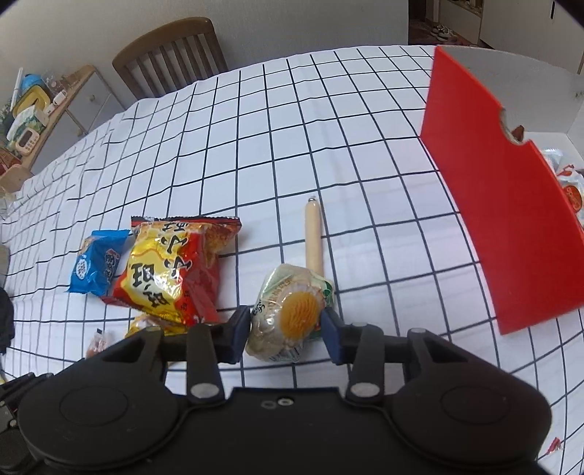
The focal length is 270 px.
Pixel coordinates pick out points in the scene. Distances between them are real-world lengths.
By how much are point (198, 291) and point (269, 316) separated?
71mm

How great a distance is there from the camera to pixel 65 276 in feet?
0.860

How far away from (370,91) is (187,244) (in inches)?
10.87

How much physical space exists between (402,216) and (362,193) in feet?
0.129

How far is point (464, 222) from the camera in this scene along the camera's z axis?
0.192 meters

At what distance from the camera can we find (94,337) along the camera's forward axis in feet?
0.708

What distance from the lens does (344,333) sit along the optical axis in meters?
0.095

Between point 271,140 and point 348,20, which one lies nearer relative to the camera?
point 271,140

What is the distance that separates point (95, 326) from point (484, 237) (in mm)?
365

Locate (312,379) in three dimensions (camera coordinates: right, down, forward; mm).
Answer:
(18, 89, 170)

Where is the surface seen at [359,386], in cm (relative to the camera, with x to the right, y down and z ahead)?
(1.8, 3.3, 5.9)

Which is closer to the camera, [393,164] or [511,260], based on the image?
[511,260]

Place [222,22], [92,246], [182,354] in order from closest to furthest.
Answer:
[182,354] < [92,246] < [222,22]

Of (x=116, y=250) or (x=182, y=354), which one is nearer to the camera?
(x=182, y=354)

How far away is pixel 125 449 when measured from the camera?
33mm

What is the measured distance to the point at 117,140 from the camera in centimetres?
35.1

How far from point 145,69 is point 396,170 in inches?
42.13

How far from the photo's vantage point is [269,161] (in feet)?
0.851

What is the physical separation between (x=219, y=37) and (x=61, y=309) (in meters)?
1.010

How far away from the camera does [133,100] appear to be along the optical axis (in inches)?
35.61

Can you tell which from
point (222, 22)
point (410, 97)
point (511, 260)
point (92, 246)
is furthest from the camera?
point (222, 22)

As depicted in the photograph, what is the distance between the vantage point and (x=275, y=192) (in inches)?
9.51

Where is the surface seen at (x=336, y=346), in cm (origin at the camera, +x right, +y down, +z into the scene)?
(1.9, 3.6, 9.6)
